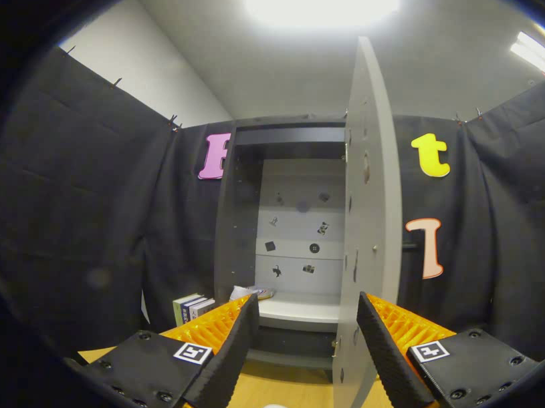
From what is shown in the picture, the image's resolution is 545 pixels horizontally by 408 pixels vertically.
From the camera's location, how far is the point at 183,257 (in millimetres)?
977

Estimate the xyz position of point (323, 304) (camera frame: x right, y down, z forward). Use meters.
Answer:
(0.145, 0.355, 0.595)

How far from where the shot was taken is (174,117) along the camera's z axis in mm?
1306

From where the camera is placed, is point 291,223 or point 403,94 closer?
point 291,223

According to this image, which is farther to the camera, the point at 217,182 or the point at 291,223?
the point at 217,182

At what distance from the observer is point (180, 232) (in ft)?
3.36

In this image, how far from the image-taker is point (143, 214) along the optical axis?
1.03m

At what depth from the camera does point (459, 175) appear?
0.72m

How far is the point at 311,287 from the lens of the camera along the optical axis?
723mm

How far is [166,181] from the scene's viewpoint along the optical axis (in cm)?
113.4

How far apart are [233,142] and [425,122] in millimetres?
937

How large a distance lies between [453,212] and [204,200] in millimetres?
1166

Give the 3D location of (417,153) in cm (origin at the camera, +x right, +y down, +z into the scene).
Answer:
(65.1, -27.5, 82.0)

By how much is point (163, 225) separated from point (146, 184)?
0.28m

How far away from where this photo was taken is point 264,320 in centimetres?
72.9

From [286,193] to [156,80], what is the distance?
1.50m

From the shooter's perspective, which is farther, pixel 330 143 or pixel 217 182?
pixel 217 182

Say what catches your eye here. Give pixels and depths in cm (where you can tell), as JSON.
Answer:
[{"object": "grey shoe cabinet", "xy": [233, 228], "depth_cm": 63.5}, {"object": "wooden table", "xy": [293, 396]}]
